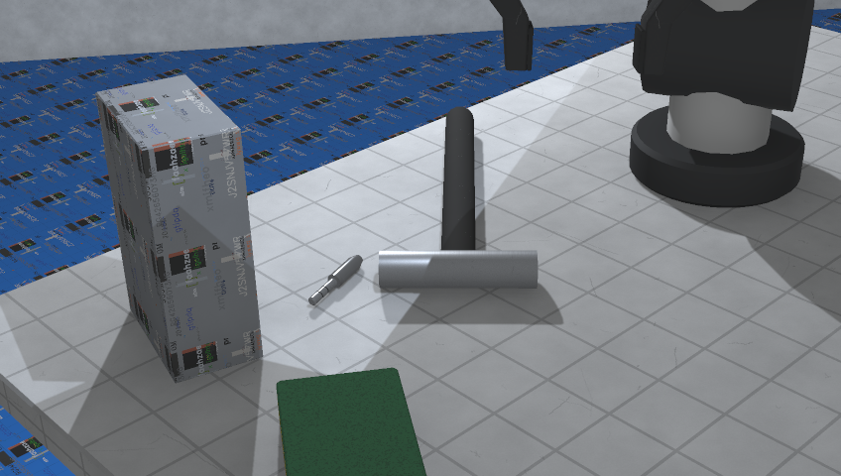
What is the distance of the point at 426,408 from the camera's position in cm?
72.4

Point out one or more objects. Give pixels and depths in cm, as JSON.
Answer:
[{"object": "box", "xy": [182, 224], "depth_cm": 70.5}]

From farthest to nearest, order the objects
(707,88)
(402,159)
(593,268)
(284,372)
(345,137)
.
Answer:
(345,137), (402,159), (707,88), (593,268), (284,372)

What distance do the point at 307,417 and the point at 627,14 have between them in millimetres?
3450

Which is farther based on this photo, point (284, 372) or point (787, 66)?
point (787, 66)

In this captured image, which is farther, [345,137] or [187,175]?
[345,137]

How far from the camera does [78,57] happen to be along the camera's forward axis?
12.316 feet

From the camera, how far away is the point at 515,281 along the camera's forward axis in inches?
32.65

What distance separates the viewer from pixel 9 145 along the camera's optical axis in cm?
318.2

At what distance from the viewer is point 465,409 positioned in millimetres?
723

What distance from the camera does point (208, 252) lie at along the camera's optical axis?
0.72 meters

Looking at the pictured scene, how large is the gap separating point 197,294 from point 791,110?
0.48 metres

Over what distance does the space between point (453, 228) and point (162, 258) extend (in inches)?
9.43

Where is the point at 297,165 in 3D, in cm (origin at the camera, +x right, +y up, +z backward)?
(-31.3, 18.5, -304.4)

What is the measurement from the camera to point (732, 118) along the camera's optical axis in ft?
3.06

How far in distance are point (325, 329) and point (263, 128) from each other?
2.50 meters

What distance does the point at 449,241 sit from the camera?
85.4cm

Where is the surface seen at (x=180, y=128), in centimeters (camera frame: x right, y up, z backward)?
(-13.9, 6.4, -69.7)
